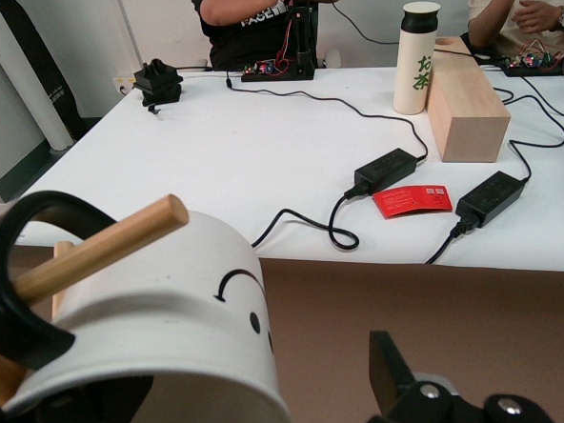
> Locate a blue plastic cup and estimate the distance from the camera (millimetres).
Not visible
> Give the pixel coordinates of any cup.
column 158, row 302
